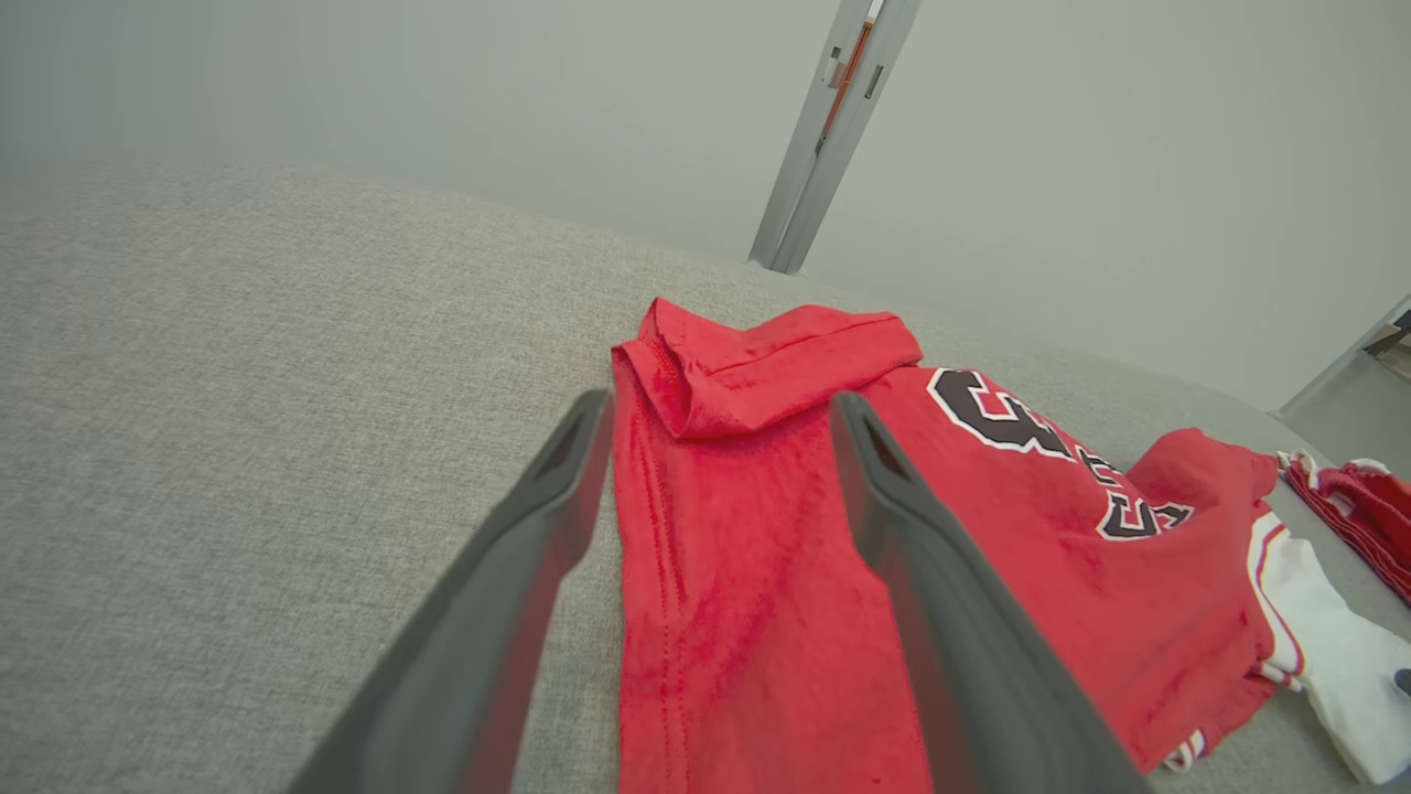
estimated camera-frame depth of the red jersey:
15 cm.
